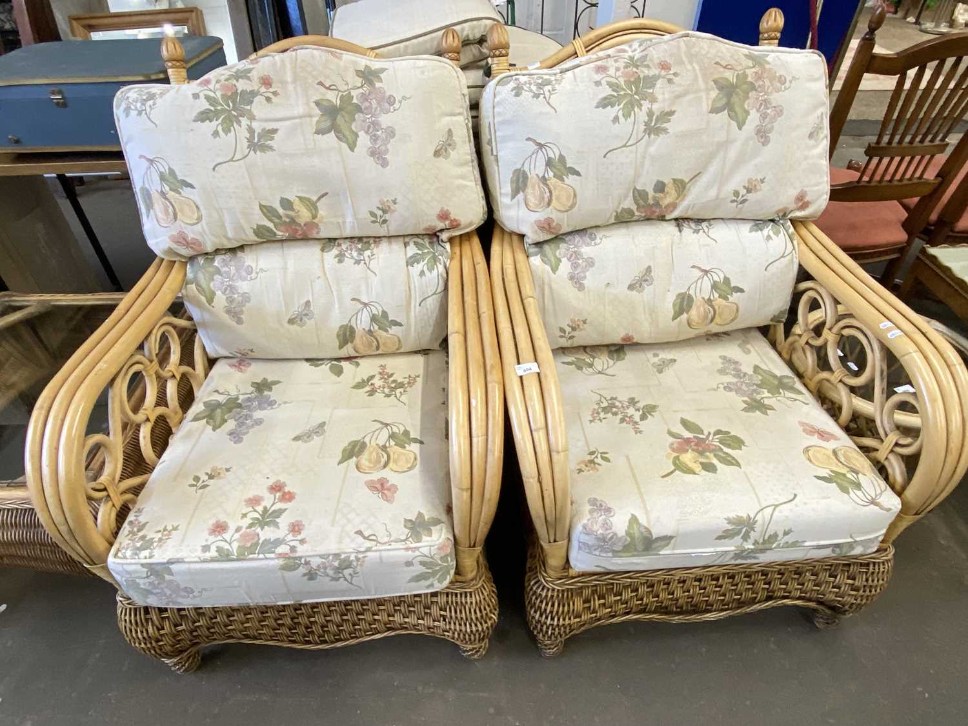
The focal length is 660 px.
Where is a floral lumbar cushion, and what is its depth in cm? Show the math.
Position in the image: (303, 152)
Edge pixels: (129, 161), (472, 143)
Size in pixels = sqrt((472 - 129)^2 + (161 - 143)^2) = 343 px
Physical size ≈ 62.8 cm
Distance from the camera = focal length * physical size / size in pixels = 660 * 62.8 / 343 = 120.8 cm
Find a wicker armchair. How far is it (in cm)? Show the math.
Position in the image: (288, 454)
Edge pixels: (253, 638), (326, 38)
Size in pixels = sqrt((326 - 253)^2 + (638 - 38)^2) = 604 px
Physical size ≈ 108.7 cm
Distance from the camera = focal length * physical size / size in pixels = 660 * 108.7 / 604 = 118.8 cm
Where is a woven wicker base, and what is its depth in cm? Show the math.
Position in the image: (315, 621)
Edge pixels: (123, 633), (495, 610)
Size in pixels = sqrt((495 - 123)^2 + (633 - 610)^2) = 373 px
Physical size ≈ 68.1 cm
Distance from the camera = focal length * physical size / size in pixels = 660 * 68.1 / 373 = 120.5 cm
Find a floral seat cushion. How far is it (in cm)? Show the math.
Position in the image: (296, 488)
Edge pixels: (108, 563), (444, 430)
Size in pixels = sqrt((444 - 108)^2 + (563 - 430)^2) = 361 px
Physical size ≈ 62.2 cm
Distance from the camera = focal length * physical size / size in pixels = 660 * 62.2 / 361 = 113.7 cm
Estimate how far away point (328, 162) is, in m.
1.205
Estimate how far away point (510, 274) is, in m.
1.267
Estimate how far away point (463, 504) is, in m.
1.028
